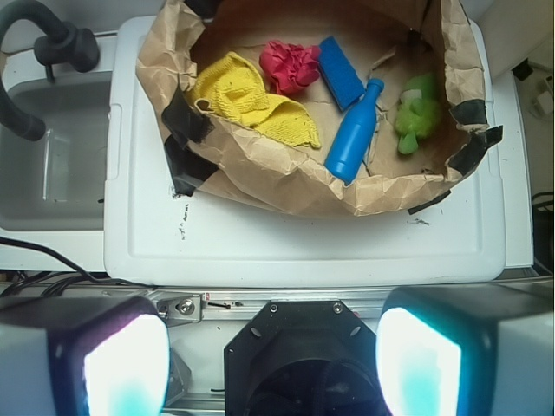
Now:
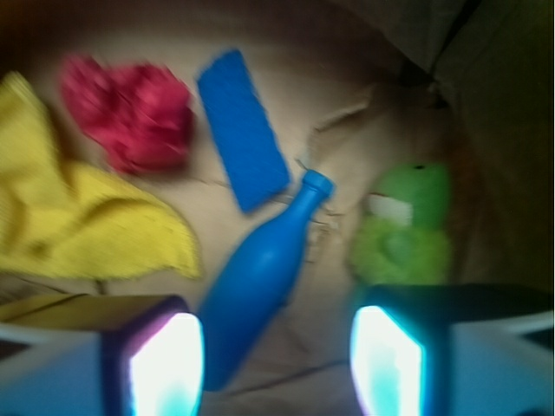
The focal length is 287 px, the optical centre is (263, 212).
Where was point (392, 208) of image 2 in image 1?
[412, 94]
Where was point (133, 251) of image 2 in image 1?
[289, 133]
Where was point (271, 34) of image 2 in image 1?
[343, 29]
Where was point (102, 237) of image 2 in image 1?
[277, 124]
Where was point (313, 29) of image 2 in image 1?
[362, 25]
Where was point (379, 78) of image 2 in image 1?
[397, 45]
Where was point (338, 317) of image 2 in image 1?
[393, 160]
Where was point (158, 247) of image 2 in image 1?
[300, 131]
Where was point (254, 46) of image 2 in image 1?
[335, 36]
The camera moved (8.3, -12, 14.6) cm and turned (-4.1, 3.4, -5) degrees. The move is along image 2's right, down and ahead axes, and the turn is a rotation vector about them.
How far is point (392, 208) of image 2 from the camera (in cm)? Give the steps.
In image 1: (412, 94)
Lens distortion: small
Without the rotation = (412, 94) rotated by (4.1, -3.4, 5) degrees = (406, 86)
Disparity in y = 86 - 208 = -122 px
Pixels from centre = 86 - 212 = -126 px
Depth = (focal length · move down - pixels from centre · move ahead) / disparity = (287 · (-12) - (-126) · 14.6) / (-122) = (-3444 - (-1839.6)) / (-122) = -1604.4 / (-122) = 13.2 cm
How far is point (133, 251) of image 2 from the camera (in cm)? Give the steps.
In image 1: (289, 133)
Lens distortion: small
Without the rotation = (289, 133) rotated by (4.1, -3.4, 5) degrees = (280, 113)
Disparity in x = 280 - 133 = 147 px
Pixels from centre = 280 - 263 = 17 px
Depth = (focal length · move right - pixels from centre · move ahead) / disparity = (287 · 8.3 - 17 · 14.6) / 147 = (2382.1 - 248.2) / 147 = 2133.9 / 147 = 14.5 cm
